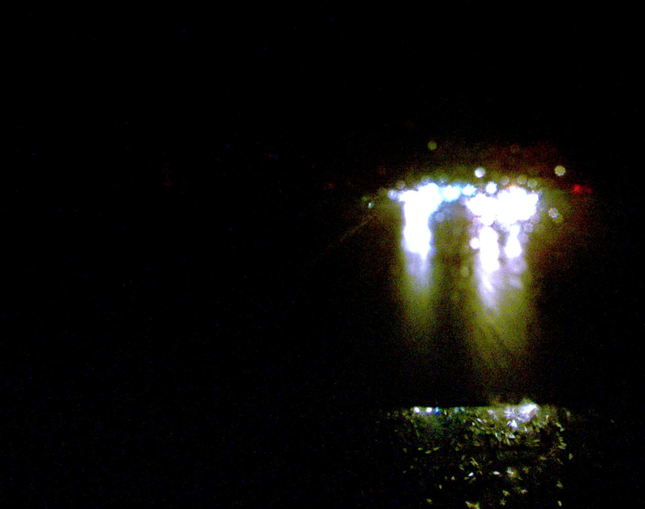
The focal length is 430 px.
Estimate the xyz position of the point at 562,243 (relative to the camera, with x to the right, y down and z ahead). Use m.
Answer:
(7.12, -0.22, 11.91)

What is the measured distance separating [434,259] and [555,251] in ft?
11.8

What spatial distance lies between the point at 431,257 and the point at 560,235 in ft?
23.8

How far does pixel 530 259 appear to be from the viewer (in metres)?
9.39

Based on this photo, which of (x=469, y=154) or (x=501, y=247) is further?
(x=501, y=247)

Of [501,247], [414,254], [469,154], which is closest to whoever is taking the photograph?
[469,154]

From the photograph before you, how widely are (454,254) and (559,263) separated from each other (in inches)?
94.8

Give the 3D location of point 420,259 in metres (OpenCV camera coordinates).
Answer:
(2.14, 0.14, 9.44)

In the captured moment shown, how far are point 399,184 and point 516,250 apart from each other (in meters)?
67.9

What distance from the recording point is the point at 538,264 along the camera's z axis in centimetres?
864

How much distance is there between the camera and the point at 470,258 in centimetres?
934

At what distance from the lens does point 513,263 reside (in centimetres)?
872

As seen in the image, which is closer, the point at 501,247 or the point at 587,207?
the point at 501,247

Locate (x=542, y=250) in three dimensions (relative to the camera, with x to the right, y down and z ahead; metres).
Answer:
(5.68, 0.00, 10.52)

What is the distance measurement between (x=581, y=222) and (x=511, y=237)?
9.29 m

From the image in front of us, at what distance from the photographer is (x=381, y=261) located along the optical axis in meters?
9.62

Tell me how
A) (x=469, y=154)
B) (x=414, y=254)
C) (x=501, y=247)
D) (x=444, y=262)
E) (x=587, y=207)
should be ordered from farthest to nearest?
(x=587, y=207)
(x=501, y=247)
(x=414, y=254)
(x=444, y=262)
(x=469, y=154)

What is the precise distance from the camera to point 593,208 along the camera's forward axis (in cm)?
2168

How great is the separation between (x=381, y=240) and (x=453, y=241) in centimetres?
224

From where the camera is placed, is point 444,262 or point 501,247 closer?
point 444,262

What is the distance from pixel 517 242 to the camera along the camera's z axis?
1236 centimetres

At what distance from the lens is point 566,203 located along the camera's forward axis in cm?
2621

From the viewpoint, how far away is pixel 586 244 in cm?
1141
